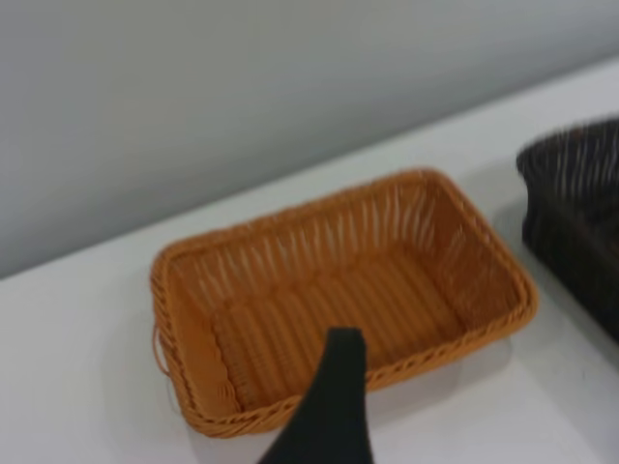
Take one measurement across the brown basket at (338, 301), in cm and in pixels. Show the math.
Actual span: about 32.5 cm
Edge pixels: (156, 361), (496, 234)
Span in the image = sqrt((496 - 156)^2 + (361 - 234)^2) = 363 px
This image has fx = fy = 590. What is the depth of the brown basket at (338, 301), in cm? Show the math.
Depth = focal length * actual span / span in the image = 590 * 32.5 / 363 = 52.8 cm
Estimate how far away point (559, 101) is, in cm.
77.2
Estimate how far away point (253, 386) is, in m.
0.52
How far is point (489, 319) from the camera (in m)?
0.52
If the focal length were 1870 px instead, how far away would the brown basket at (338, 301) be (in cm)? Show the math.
Depth = focal length * actual span / span in the image = 1870 * 32.5 / 363 = 167.4 cm
